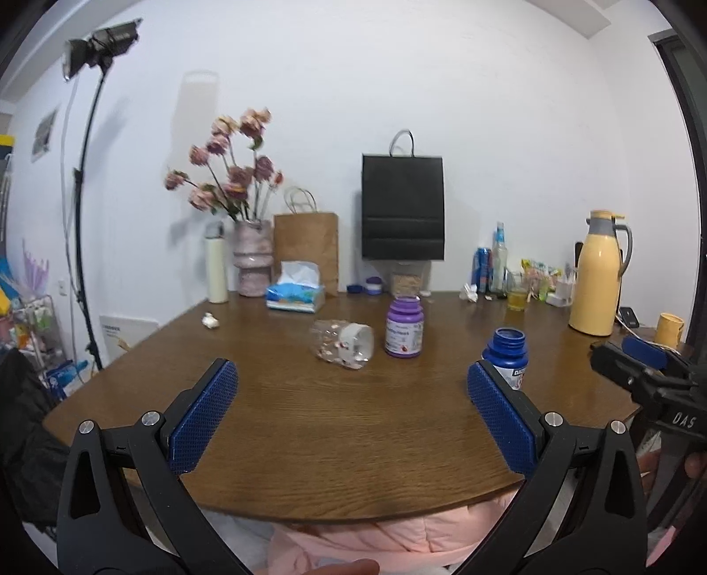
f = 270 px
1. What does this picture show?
A gripper with blue pads is held over a table with bottles, tissues, a vase of flowers, paper bags and a yellow jug on it, against a white wall.
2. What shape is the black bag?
It is roughly rectangular, with a looped handle on top.
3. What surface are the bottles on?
A brown wooden table
4. need width of the upright purple bottle seen at x=403, y=327
Around 0.063 meters
